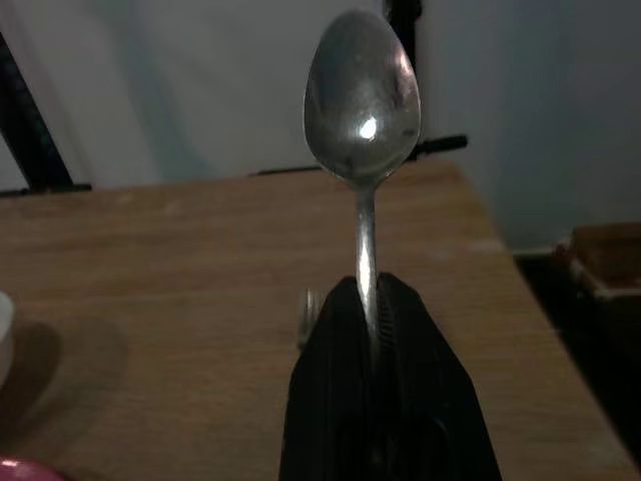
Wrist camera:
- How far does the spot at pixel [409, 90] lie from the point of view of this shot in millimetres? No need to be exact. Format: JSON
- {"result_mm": 119}
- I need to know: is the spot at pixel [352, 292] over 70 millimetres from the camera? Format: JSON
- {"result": true}
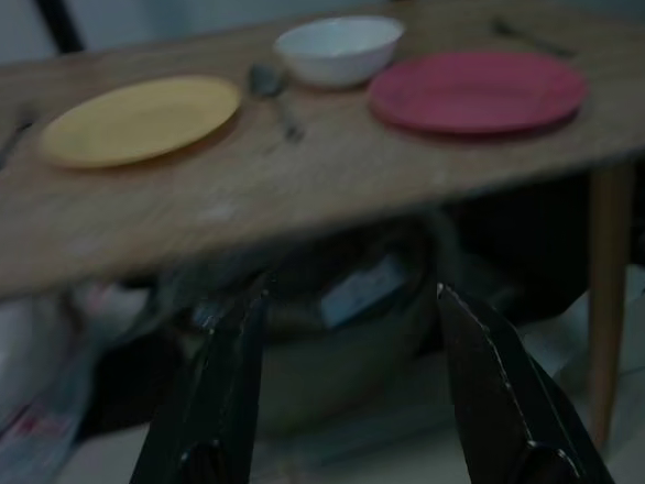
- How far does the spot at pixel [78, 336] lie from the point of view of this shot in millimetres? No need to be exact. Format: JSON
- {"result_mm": 977}
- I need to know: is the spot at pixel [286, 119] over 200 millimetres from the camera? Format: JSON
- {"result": true}
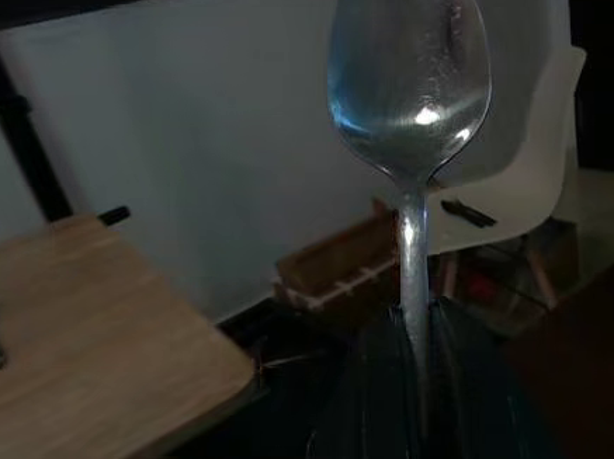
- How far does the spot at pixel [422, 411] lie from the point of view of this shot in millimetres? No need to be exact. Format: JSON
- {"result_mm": 89}
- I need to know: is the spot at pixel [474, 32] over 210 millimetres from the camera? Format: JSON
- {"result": false}
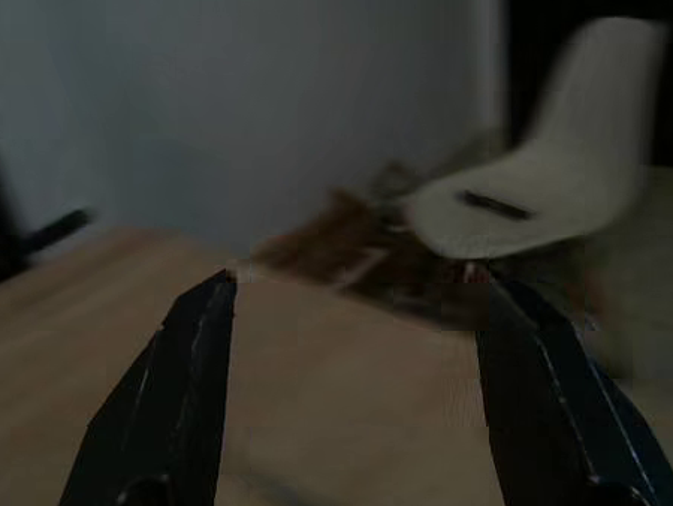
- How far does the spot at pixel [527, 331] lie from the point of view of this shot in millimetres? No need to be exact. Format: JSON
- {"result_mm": 89}
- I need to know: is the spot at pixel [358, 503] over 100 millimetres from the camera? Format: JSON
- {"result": true}
